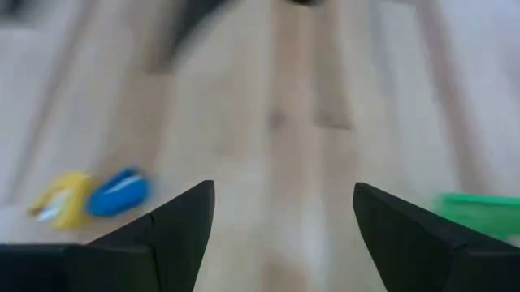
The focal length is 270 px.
To point right at the yellow stapler, I need to shift 15 centimetres to the left and 5 centimetres down.
The approach-axis offset between the TCP and the yellow stapler is 6 centimetres.
